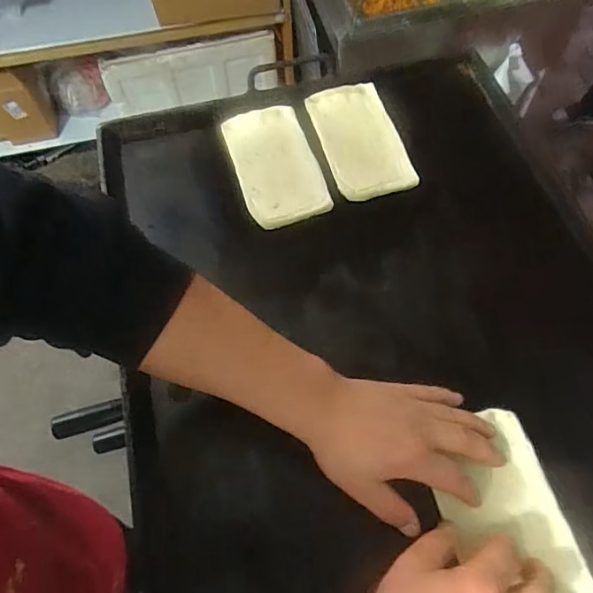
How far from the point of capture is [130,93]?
1.478m

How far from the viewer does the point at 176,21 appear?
4.344 ft

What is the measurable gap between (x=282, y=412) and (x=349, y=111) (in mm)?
407

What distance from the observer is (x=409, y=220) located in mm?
568

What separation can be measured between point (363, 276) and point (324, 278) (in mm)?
43

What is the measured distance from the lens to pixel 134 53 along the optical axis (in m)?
1.396

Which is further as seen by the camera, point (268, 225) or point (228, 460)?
point (268, 225)

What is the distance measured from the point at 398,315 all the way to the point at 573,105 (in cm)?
237.5

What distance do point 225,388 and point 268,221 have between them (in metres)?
0.242

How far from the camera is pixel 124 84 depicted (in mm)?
1467

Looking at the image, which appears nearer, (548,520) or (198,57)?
(548,520)

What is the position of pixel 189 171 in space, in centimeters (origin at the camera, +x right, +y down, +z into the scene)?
(-13.1, -15.5, 60.6)

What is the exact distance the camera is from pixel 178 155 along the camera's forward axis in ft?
2.019

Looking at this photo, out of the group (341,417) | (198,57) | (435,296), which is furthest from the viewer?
(198,57)

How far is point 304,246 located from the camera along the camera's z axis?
552 millimetres

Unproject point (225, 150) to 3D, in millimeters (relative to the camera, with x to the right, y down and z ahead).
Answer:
(-88, -180, 605)

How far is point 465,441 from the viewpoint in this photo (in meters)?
0.394

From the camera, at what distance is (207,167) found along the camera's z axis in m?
0.607

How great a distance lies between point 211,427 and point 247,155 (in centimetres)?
31.6

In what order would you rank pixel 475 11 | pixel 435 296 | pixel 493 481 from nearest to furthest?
pixel 493 481, pixel 435 296, pixel 475 11

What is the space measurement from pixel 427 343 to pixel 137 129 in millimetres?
438

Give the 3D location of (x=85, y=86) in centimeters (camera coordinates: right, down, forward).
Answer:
(-64.4, -64.2, 149.7)
